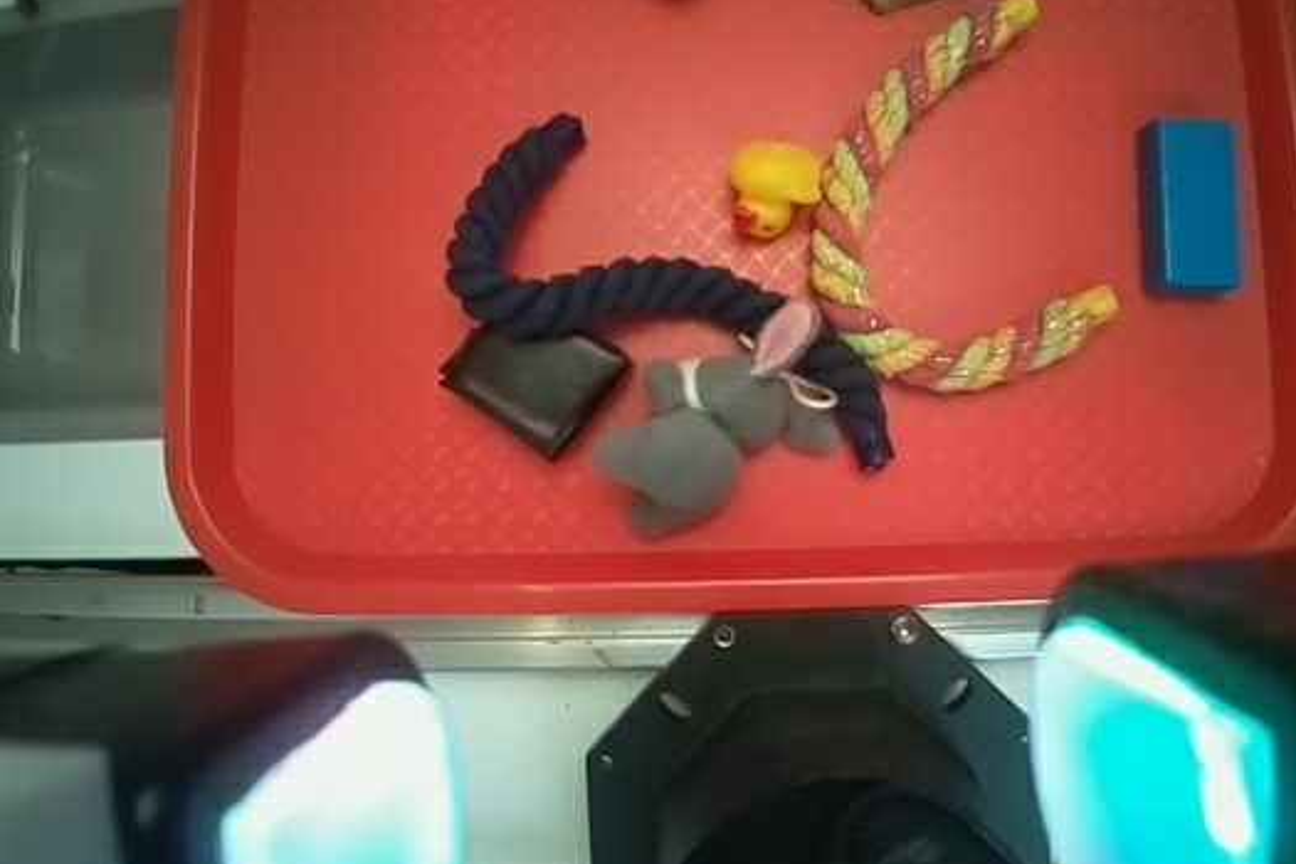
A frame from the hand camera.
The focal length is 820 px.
the blue block broader than 0.6 inches
yes

What's the depth to the blue block? Roughly is fine.
about 11 inches

